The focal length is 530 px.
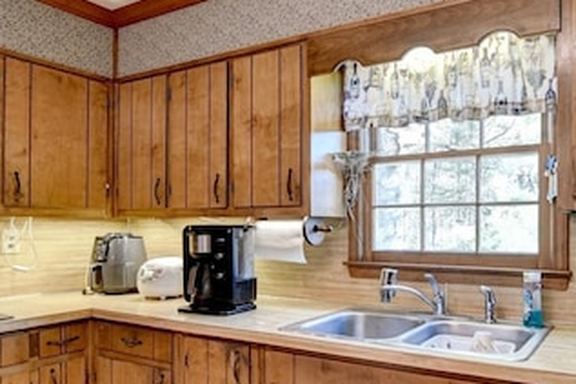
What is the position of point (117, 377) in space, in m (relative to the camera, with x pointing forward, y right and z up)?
(2.40, -0.73, -0.82)

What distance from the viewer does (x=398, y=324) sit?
2109mm

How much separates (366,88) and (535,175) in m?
0.78

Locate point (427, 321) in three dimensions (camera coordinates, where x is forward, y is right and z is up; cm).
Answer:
(202, 56, -51)

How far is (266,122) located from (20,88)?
3.97 ft

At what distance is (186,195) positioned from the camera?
2722 mm

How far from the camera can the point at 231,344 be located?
200cm

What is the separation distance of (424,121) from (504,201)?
0.46m

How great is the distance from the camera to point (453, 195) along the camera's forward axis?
2.23 m

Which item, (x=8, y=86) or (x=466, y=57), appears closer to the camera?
(x=466, y=57)

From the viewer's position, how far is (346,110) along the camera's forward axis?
233 cm

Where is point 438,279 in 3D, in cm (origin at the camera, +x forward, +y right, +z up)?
(213, 64, -37)

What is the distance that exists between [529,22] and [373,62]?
1.98 feet

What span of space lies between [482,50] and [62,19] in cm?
218

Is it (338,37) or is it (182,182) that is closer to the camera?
(338,37)

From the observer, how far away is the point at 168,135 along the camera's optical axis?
2839 mm

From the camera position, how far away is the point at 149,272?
2661 mm

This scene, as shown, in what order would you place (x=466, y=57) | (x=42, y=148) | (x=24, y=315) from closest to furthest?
(x=466, y=57) → (x=24, y=315) → (x=42, y=148)

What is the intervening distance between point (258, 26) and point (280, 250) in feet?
3.40

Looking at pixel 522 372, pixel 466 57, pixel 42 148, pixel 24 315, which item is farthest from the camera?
pixel 42 148

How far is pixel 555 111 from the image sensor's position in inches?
71.4

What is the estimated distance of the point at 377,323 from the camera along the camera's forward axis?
2.16 metres

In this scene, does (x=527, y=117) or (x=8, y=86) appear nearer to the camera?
(x=527, y=117)
